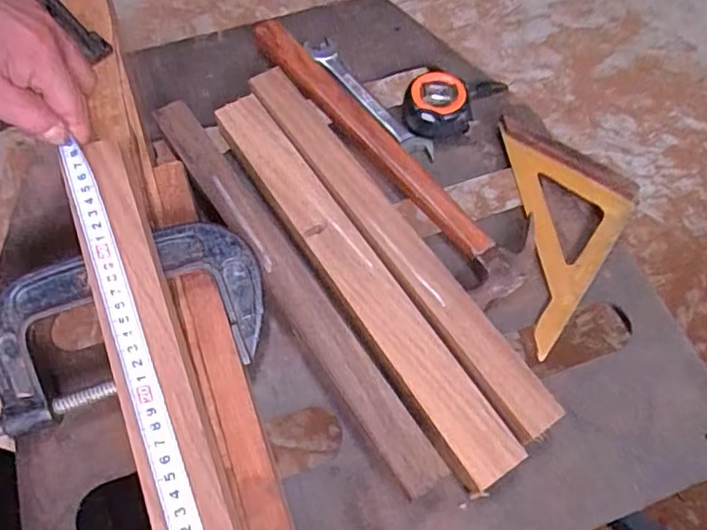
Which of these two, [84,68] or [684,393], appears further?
[684,393]

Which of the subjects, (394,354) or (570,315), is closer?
(394,354)

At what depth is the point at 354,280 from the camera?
0.433m

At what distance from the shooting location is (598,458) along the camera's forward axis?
40.6 centimetres

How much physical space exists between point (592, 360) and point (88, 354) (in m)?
0.395

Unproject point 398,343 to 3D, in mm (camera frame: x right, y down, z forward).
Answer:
(33, 57, 406)

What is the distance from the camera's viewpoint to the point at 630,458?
0.405 meters

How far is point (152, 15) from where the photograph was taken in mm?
1782

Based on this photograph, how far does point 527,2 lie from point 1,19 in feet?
5.426

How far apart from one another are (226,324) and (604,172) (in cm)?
34.8

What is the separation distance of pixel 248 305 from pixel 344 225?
10.2 cm

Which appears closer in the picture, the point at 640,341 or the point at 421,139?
the point at 640,341

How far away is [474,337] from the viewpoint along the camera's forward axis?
40.2 cm

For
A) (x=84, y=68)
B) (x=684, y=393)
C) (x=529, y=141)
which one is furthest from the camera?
(x=529, y=141)

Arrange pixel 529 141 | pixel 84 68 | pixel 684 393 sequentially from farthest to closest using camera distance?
pixel 529 141
pixel 684 393
pixel 84 68

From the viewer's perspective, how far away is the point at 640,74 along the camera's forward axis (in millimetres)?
1560

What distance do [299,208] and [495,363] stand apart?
0.197 meters

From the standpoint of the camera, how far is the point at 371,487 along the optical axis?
1.294 feet

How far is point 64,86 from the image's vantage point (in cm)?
37.3

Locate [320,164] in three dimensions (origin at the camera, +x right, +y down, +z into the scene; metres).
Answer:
(-0.029, -0.088, 0.487)

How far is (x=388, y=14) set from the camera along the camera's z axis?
59.1cm

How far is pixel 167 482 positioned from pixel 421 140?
0.354m

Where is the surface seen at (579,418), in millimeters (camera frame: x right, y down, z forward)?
(169, 115, 418)
